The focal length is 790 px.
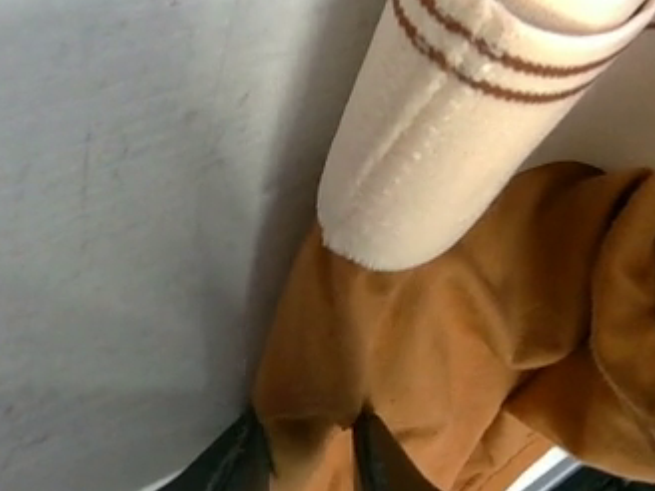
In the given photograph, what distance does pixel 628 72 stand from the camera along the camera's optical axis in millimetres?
130

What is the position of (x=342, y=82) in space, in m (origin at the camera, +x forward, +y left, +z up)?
(0.109, -0.002, 0.022)

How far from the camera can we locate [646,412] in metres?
0.138

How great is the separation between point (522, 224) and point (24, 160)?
0.320ft

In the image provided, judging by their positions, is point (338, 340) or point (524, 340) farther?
point (524, 340)

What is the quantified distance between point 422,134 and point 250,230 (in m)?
0.030

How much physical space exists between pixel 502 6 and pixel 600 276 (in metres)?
0.073

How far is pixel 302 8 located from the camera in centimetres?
9.7

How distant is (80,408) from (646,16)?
0.306 ft

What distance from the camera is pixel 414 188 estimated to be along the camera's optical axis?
10.6 cm

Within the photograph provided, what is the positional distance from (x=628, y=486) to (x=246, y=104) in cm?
41.6

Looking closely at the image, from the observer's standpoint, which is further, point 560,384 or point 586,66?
point 560,384

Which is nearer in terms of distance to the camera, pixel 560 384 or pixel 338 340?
pixel 338 340

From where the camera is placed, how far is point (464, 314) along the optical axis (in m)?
0.156

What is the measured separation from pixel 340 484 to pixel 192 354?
5.2 cm

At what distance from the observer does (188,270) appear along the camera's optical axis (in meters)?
0.111

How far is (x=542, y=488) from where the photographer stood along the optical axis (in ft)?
1.254

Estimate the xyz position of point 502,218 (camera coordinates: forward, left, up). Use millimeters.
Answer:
(149, -33, 5)

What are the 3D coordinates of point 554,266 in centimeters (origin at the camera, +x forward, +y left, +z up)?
(15.5, -4.5, -0.4)

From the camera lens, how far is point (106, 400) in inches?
4.59

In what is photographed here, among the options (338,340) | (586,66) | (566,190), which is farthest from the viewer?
(566,190)

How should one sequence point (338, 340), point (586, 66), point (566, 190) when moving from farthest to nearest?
point (566, 190), point (338, 340), point (586, 66)

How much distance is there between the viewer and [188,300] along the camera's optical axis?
11.5cm
